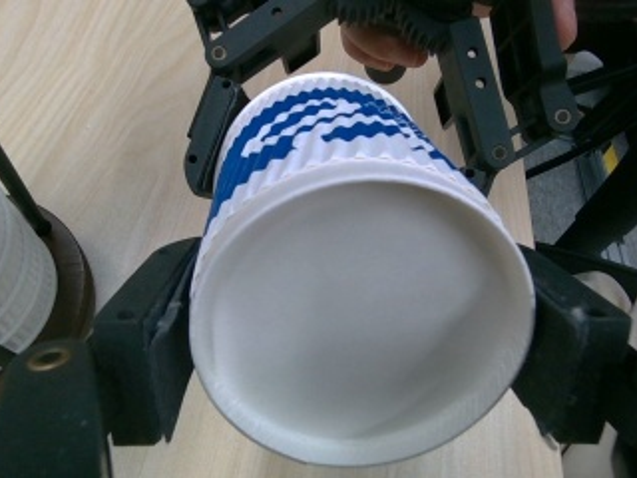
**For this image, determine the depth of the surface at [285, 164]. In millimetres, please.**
69 millimetres.

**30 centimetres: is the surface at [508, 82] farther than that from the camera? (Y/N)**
N.

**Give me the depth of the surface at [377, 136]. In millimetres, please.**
74 millimetres.

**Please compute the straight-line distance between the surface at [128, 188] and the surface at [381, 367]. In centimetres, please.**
20 centimetres.

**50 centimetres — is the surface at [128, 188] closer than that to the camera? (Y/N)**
Y.

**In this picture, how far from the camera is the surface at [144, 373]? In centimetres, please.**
7 centimetres.

